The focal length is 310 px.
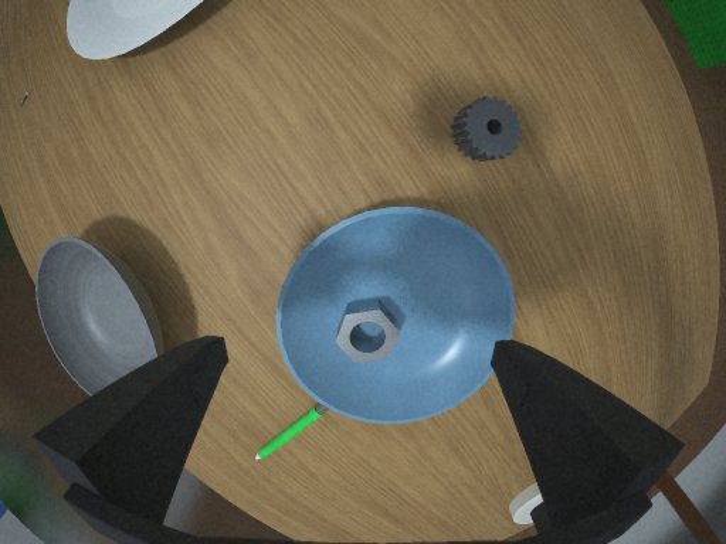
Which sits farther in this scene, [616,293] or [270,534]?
[270,534]

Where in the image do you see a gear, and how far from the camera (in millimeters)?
(479, 133), 136 millimeters

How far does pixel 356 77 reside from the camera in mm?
148

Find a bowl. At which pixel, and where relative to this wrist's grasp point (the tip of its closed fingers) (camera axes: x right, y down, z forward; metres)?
(424,296), offset (0.038, -0.017, 0.068)

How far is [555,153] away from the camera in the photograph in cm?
15.9

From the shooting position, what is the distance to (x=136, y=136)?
15.3 cm

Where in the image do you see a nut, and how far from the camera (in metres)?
(373, 344), 0.180 metres

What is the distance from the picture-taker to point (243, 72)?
14.5cm

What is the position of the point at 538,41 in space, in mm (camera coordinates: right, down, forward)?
(114, -150, 137)

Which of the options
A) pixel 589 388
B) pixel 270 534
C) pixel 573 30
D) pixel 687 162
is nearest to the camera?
pixel 589 388

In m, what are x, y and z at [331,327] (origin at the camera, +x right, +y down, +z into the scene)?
(-0.020, 0.034, 0.186)

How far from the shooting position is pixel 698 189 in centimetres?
16.0

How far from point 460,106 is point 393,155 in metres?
0.050

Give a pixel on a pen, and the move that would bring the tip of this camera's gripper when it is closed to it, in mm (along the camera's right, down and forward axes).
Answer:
(292,431), offset (-52, 90, 95)

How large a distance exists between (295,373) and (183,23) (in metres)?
0.242

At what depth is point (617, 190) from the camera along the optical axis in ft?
0.540

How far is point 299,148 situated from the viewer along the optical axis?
0.160m

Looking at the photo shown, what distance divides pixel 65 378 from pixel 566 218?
664mm

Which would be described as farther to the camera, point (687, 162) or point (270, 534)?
point (270, 534)

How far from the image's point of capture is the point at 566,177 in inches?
6.45

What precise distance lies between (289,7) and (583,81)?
0.647 ft
